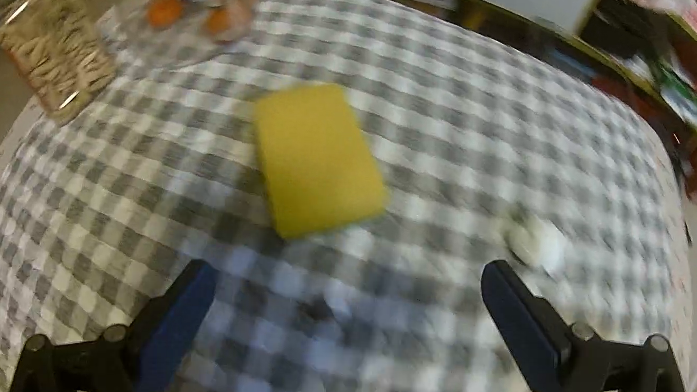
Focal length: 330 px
Leave the leftmost of the two items and take the other. Which one gets taken, the crumpled white tissue or the yellow sponge?
the crumpled white tissue
Reading this image like a line of English text, which would you reach first, the yellow sponge or the crumpled white tissue?
the yellow sponge
Suppose a haze effect is added that grows stronger toward the bottom of the picture; which of the yellow sponge or the crumpled white tissue looks hazier?
the crumpled white tissue
